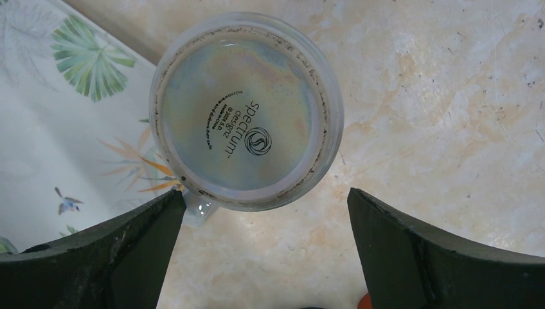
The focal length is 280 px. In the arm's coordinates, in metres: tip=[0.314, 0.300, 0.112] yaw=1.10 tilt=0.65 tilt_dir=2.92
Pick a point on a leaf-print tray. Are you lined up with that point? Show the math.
Leaf-print tray: at (84, 170)
Going straight down, the gripper lands at: (265, 194)
Gap right in the image ≈ -0.194 m
Gap up in the image ≈ -0.022 m, ignoring height (the point only appears above the landing spot because of the viewpoint)
Image right, in the arm's axes = (cos(yaw), sin(yaw)) = (cos(1.10), sin(1.10)) = (0.454, 0.891)
Image up, in the arm's axes = (-sin(yaw), cos(yaw)) = (-0.891, 0.454)
Move = gap right × image right + gap up × image up = -0.194 × (0.454, 0.891) + (-0.022) × (-0.891, 0.454) = (-0.068, -0.183) m
New position = tip + move = (0.314, 0.300) + (-0.068, -0.183) = (0.246, 0.117) m
Length of the move = √((-0.068)² + (-0.183)²) = 0.195 m
Lined up (within 0.02 m)? 0.195 ≥ 0.02, so no
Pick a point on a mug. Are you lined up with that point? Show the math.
Mug: at (247, 116)
Going straight down, the gripper lands at: (265, 194)
Gap right in the image ≈ -0.003 m
Gap up in the image ≈ 0.044 m
Image right, in the arm's axes = (cos(yaw), sin(yaw)) = (cos(1.10), sin(1.10)) = (0.454, 0.891)
Image up, in the arm's axes = (-sin(yaw), cos(yaw)) = (-0.891, 0.454)
Move = gap right × image right + gap up × image up = -0.003 × (0.454, 0.891) + 0.044 × (-0.891, 0.454) = (-0.041, 0.017) m
New position = tip + move = (0.314, 0.300) + (-0.041, 0.017) = (0.273, 0.317) m
Length of the move = √((-0.041)² + 0.017²) = 0.044 m
Lined up (within 0.02 m)? 0.044 ≥ 0.02, so no
